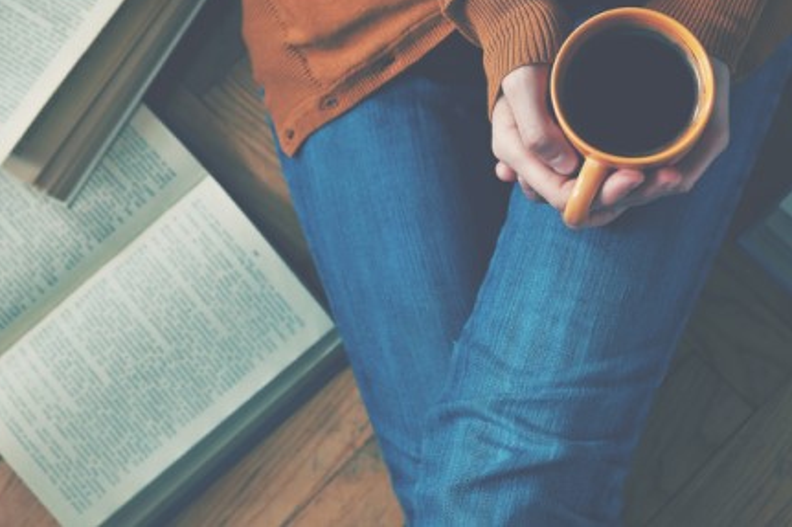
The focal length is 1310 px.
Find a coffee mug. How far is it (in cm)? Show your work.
Location: (629, 96)
Edge pixels: (572, 224), (664, 15)
Size in the image = √((664 − 572)² + (224 − 15)²) = 228 px
Real size ≈ 11.4 cm
Distance from the camera = focal length × real size / size in the image = 1310 × 11.4 / 228 = 65.5 cm
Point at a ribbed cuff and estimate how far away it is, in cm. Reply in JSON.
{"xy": [508, 19], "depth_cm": 71.5}
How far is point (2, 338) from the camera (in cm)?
95.1
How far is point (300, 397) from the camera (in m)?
0.960
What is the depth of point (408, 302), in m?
0.796
